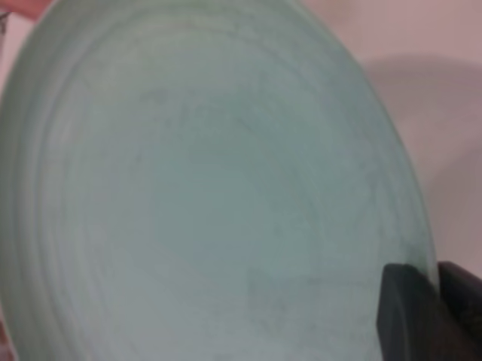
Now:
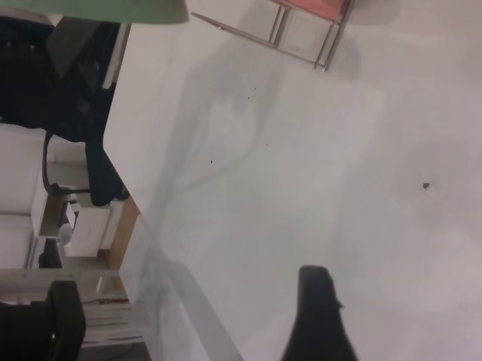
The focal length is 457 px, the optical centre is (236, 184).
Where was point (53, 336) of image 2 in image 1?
out of view
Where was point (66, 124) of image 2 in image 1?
out of view
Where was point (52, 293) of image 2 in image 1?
out of view
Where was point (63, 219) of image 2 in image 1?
out of view
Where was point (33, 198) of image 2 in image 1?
out of view
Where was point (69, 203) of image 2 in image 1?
out of view
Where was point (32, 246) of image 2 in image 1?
out of view
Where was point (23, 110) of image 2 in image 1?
out of view
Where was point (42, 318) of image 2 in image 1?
out of view
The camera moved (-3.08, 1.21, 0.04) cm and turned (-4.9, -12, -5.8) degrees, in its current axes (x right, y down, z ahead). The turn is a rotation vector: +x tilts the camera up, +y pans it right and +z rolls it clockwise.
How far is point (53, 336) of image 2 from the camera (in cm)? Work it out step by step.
In image 1: out of view, so can't triangulate
Estimated depth ≈ 54.2 cm
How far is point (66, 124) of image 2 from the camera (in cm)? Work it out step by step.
In image 1: out of view, so can't triangulate
Estimated depth ≈ 187.3 cm
